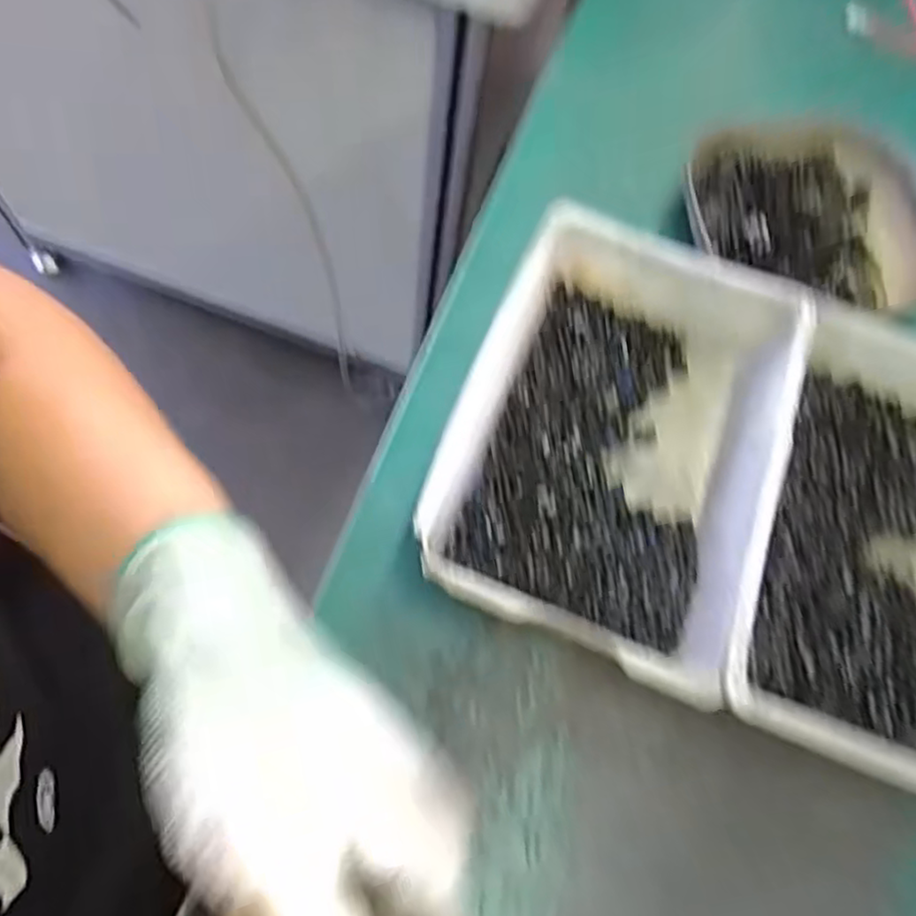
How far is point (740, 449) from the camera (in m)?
0.308
